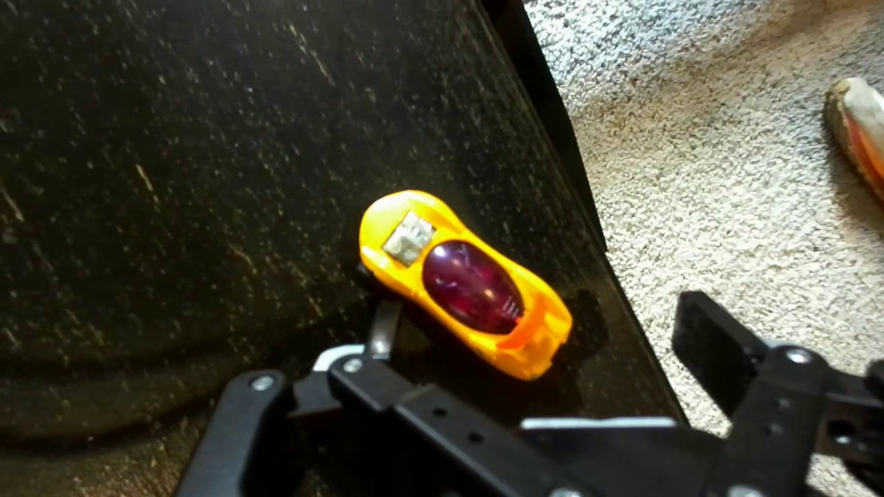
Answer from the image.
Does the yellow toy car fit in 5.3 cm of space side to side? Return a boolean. true
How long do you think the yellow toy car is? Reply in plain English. Somewhere around 7.2 cm.
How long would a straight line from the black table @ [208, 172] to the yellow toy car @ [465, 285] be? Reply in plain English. Roughly 8.4 cm.
